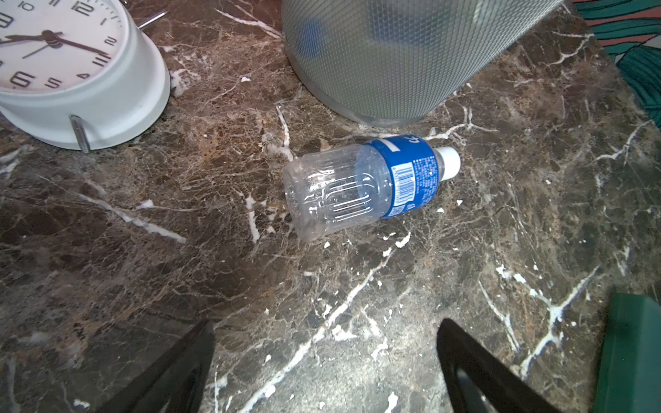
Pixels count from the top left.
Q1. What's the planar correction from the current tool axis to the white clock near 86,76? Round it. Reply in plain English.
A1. Go 6 inches left and 3 inches up.

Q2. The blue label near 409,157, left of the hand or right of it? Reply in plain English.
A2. Hmm, right.

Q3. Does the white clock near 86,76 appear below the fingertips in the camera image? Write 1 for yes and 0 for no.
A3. 0.

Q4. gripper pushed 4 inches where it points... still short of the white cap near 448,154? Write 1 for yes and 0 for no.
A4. 1

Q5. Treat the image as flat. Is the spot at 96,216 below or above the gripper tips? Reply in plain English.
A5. In the image, the spot at 96,216 is above the gripper tips.

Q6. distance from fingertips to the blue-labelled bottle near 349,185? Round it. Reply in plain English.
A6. About 4 inches straight-line.

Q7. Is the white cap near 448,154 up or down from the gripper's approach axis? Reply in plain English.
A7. Go up.

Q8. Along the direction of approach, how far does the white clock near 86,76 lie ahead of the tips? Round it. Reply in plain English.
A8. Something like 5 inches.

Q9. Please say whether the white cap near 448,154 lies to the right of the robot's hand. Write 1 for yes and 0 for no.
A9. 1

